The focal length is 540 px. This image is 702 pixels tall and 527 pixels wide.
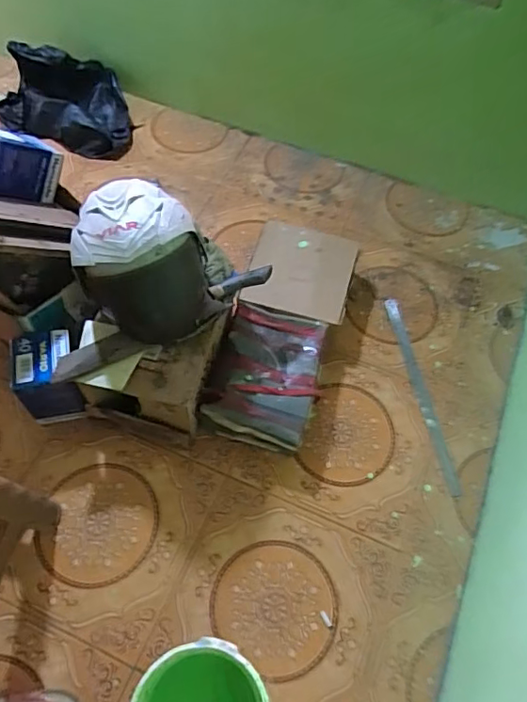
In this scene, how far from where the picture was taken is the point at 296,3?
1.352 meters

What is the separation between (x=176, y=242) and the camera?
3.160 feet

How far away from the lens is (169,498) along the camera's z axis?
45.51 inches

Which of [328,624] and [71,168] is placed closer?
[328,624]

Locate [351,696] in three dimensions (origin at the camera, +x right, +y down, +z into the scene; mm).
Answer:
(162, 636, 992)

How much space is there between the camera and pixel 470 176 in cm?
158.2

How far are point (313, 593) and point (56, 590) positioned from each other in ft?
1.659

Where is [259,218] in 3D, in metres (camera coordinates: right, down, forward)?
(-0.012, -0.382, 1.556)

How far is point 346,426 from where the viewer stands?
125.5 centimetres

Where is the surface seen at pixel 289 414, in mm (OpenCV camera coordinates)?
(55, 134, 1136)

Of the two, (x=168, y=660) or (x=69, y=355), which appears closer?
(x=168, y=660)

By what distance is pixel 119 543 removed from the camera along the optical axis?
3.630ft

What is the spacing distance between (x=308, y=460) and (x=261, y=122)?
3.541 ft

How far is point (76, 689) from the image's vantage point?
0.973 metres

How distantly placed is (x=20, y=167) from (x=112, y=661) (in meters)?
1.003

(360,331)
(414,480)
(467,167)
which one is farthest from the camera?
(467,167)

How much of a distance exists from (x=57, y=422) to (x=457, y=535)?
91.1 cm

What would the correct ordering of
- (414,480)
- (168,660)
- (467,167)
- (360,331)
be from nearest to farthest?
(168,660) < (414,480) < (360,331) < (467,167)

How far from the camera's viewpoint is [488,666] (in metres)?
0.913

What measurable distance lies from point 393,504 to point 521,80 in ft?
3.608

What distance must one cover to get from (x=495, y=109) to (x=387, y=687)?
139.9cm

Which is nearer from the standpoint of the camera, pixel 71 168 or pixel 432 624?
pixel 432 624

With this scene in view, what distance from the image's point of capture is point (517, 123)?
4.736 feet
